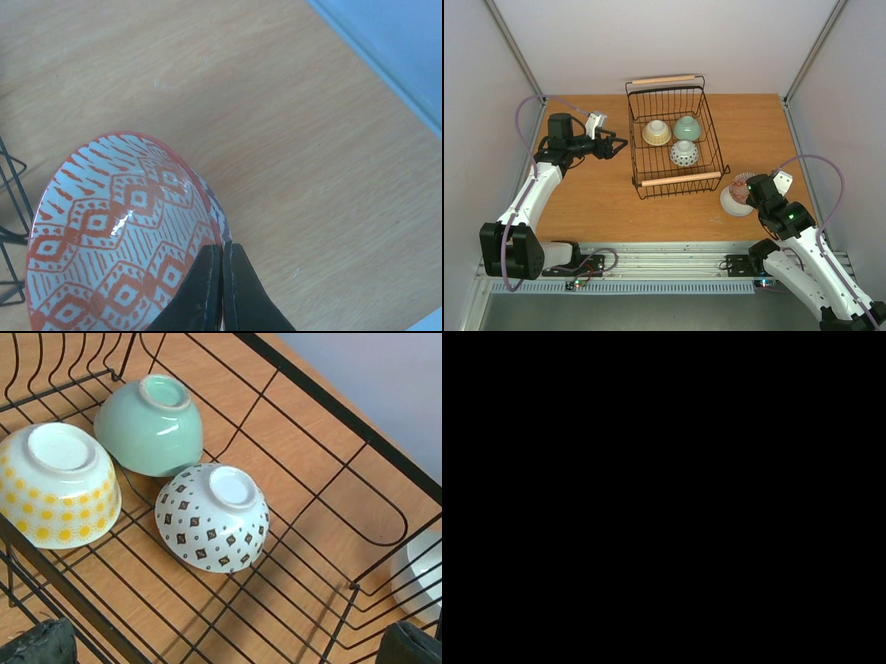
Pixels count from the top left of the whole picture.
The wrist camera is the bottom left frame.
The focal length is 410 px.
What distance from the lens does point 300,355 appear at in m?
0.843

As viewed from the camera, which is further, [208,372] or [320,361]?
[320,361]

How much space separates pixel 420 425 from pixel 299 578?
46.2 centimetres

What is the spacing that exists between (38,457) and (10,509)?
44 mm

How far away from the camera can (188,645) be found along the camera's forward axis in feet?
1.154

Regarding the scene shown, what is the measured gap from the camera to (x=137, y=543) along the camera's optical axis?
0.391m

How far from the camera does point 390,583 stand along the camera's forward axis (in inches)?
19.89

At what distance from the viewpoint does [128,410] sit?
1.295 ft

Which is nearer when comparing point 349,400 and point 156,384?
point 156,384

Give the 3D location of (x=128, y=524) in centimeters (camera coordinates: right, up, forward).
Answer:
(-8.6, -2.5, 38.6)

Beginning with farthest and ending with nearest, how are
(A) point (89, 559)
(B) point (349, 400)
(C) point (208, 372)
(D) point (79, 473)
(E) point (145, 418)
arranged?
(B) point (349, 400) > (C) point (208, 372) > (E) point (145, 418) > (A) point (89, 559) > (D) point (79, 473)

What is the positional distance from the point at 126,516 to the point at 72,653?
31.4 cm

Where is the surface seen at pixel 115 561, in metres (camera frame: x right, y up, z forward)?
(-0.095, -0.057, 0.370)

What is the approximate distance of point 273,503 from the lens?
1.657 ft

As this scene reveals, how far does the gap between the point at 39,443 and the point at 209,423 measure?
26.6 cm

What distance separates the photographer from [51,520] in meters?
0.316

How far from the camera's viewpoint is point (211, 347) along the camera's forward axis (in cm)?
66.6
